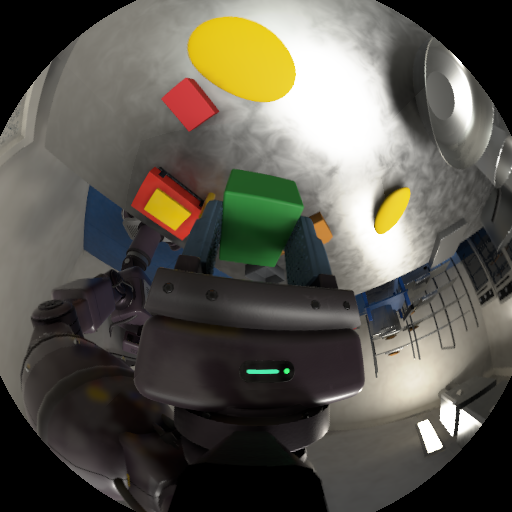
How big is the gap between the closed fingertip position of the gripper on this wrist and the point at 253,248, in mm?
22

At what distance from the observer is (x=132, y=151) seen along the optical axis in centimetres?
28.4

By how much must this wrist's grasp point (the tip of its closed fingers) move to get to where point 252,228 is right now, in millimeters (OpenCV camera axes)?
(-3, 2, -3)

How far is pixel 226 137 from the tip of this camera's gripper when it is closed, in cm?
28.5

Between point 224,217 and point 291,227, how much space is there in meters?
0.05

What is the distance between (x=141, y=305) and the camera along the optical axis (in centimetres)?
53.6

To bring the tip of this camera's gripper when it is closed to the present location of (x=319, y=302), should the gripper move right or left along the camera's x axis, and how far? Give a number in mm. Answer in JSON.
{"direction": "right", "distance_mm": 27}

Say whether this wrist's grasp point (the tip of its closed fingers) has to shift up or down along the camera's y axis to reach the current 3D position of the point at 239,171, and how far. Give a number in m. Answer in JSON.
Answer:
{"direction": "up", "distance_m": 0.044}

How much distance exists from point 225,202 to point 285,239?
0.06m

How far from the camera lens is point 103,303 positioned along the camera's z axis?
29.6 centimetres

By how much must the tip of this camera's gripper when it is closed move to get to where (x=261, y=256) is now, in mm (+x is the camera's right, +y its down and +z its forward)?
(4, 23, 23)

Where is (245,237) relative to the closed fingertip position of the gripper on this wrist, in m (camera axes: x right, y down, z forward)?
(-0.009, 0.008, 0.004)

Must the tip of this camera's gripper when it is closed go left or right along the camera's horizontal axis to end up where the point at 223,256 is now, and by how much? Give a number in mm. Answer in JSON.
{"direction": "left", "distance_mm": 31}

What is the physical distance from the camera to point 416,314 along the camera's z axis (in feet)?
9.43

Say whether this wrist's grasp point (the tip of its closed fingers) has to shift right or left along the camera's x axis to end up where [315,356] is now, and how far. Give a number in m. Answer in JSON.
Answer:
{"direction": "right", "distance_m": 0.021}

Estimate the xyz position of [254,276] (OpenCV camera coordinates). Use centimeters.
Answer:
(-0.6, 8.1, 67.2)

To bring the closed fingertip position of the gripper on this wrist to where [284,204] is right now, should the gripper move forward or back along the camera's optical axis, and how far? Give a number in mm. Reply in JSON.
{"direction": "back", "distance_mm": 21}

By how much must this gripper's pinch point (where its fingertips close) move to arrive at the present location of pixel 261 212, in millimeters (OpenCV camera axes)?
(3, -7, -15)

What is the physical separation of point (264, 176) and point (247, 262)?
79mm

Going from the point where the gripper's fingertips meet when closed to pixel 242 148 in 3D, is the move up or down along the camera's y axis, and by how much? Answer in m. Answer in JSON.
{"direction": "up", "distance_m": 0.208}
